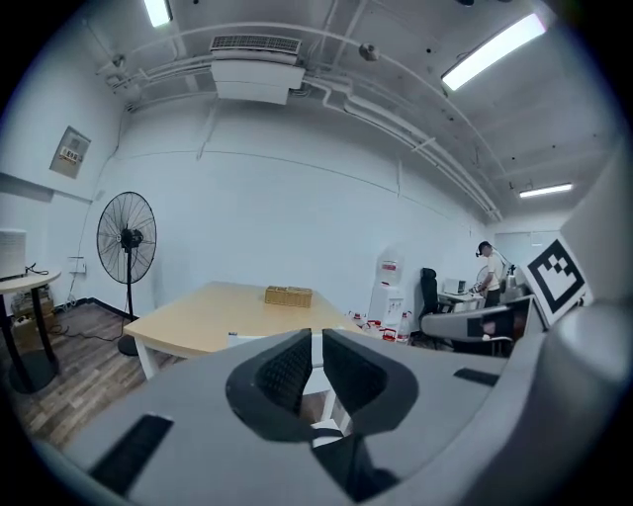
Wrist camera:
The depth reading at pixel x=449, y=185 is 2.37 metres.
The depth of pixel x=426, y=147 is 1.58 metres.
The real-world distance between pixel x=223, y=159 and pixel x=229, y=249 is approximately 1.10 metres.
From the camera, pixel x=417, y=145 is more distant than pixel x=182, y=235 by 0.23 metres.
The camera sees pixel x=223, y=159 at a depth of 1.44 metres.
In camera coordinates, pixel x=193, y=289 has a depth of 1.38 metres.
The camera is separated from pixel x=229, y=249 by 1.48 metres.
